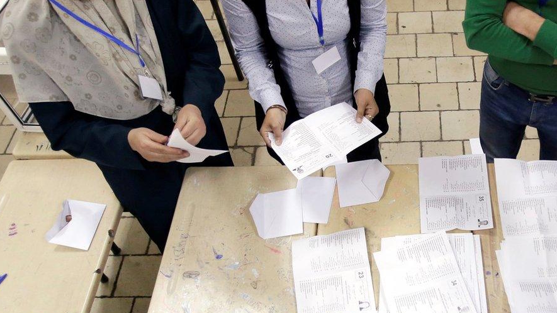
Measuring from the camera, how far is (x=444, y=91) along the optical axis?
3819mm

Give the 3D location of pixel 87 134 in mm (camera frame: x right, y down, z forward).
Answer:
(-650, -69, 2184)

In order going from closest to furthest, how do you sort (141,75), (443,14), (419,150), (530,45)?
(530,45) → (141,75) → (419,150) → (443,14)

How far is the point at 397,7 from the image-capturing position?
4.51 m

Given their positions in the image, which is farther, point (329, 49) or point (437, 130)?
point (437, 130)

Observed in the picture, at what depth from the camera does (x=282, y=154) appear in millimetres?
2097

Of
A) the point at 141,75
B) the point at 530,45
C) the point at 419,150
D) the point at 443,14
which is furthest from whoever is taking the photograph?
the point at 443,14

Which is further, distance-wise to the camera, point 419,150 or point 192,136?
point 419,150

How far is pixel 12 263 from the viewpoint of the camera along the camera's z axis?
7.94 feet

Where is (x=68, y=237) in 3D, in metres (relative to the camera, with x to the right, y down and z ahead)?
(-0.81, 0.34, 2.46)

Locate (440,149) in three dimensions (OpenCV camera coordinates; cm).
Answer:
(105, -5, 346)

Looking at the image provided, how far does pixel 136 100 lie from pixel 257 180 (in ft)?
1.72

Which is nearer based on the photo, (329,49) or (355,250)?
(355,250)

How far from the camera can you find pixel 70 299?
2.25m

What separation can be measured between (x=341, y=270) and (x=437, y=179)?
0.52m

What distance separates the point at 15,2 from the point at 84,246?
92 cm

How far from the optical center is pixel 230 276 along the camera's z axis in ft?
6.53

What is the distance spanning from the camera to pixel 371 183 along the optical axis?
2116 millimetres

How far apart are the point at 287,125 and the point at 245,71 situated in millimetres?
316

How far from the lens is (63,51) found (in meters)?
2.06

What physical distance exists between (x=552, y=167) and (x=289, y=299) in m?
1.09

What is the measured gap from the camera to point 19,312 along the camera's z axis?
2250 millimetres

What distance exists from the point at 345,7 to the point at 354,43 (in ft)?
0.62
